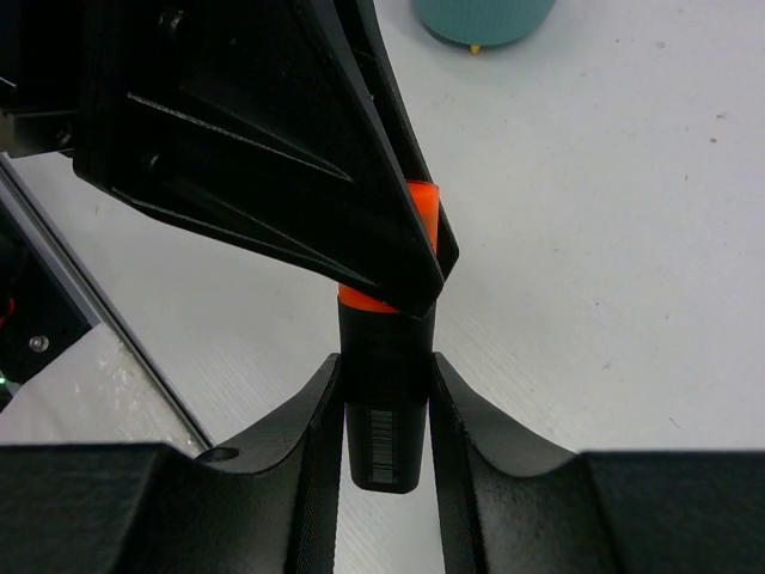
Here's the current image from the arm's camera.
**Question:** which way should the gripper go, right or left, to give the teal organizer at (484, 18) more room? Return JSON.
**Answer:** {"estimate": "left"}

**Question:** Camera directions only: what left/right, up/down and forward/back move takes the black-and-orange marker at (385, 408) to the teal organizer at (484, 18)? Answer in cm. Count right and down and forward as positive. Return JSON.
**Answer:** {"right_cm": 8.1, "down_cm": -26.8, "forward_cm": 26.2}

